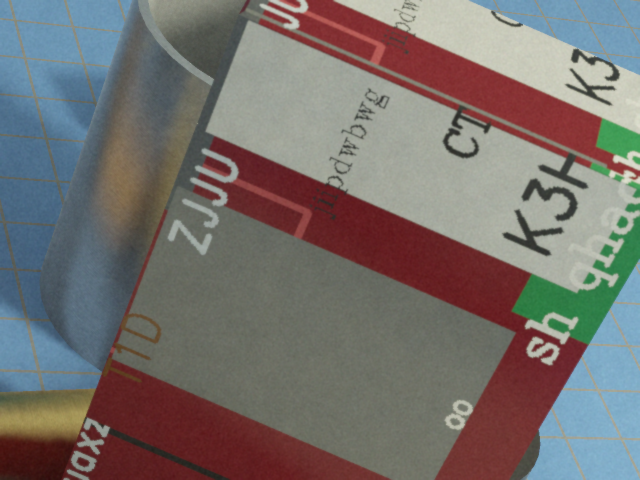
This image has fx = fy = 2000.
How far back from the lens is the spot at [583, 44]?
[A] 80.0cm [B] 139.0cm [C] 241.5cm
A
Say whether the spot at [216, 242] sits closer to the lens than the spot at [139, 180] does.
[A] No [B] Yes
B
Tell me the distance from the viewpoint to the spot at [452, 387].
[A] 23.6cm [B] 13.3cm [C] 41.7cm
C
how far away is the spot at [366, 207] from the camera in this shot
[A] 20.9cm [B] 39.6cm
B
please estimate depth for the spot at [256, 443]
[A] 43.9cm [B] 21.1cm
A
